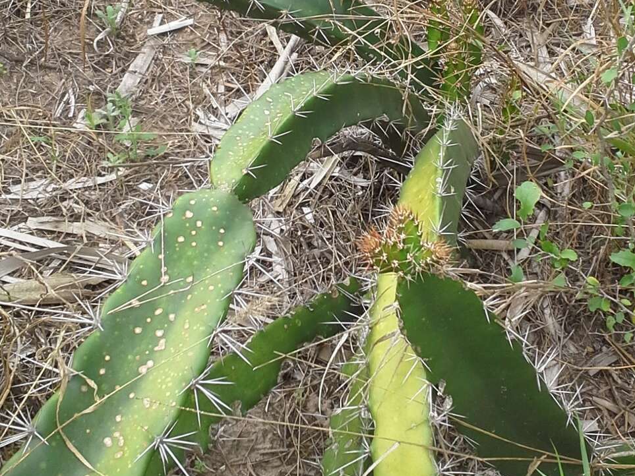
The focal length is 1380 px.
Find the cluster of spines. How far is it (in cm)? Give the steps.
Location: (403, 246)
Endpoints: (359, 239), (452, 253)
Span in the image = √((452 − 359)² + (253 − 239)²) = 94 px
True span ≈ 6.4 cm
Distance from the camera = focal length × true span ÷ span in the image = 1380 × 6.4 ÷ 94 = 94.0 cm
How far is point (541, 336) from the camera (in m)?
1.303
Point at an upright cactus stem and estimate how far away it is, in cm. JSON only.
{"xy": [402, 364], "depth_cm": 106.5}
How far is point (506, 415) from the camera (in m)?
1.077
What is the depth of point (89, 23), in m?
1.636
